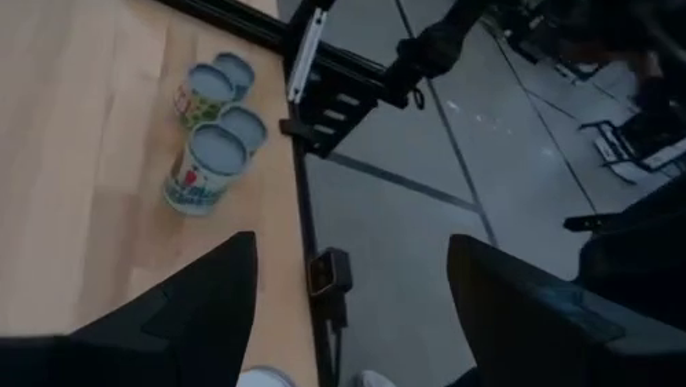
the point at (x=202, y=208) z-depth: 473 mm
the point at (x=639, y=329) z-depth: 66 mm
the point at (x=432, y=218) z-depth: 2272 mm
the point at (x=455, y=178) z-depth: 2649 mm
